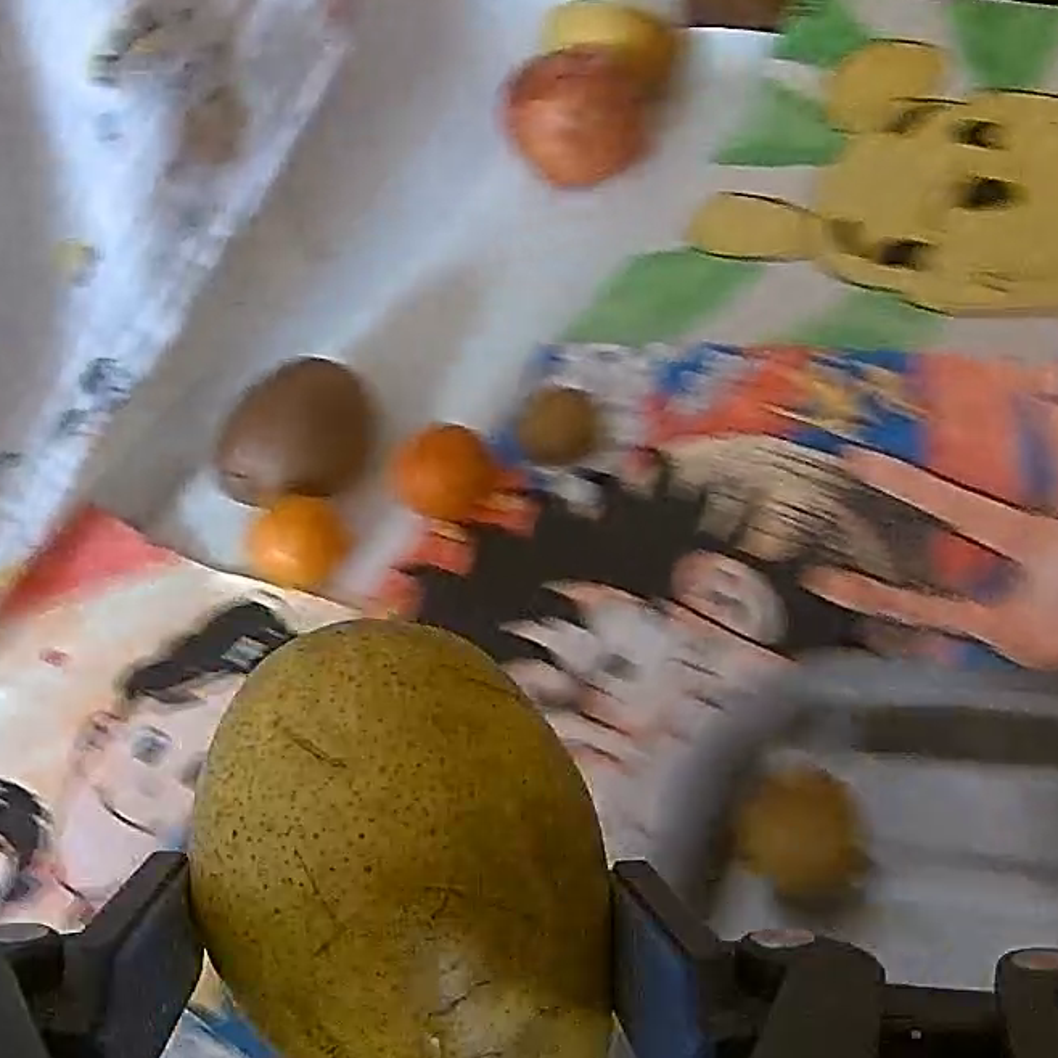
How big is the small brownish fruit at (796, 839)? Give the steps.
Actual span ≈ 2.6 cm
Endpoints: (761, 875), (847, 790)
Span in the image = √((847 − 761)² + (875 − 790)²) = 121 px
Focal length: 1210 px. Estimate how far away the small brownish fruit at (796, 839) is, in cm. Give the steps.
Distance from the camera = focal length × actual span / span in the image = 1210 × 2.6 / 121 = 26.0 cm
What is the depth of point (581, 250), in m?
0.474
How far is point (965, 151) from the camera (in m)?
0.396
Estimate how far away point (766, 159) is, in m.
0.452
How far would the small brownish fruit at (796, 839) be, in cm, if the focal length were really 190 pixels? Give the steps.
Distance from the camera = focal length × actual span / span in the image = 190 × 2.6 / 121 = 4.1 cm
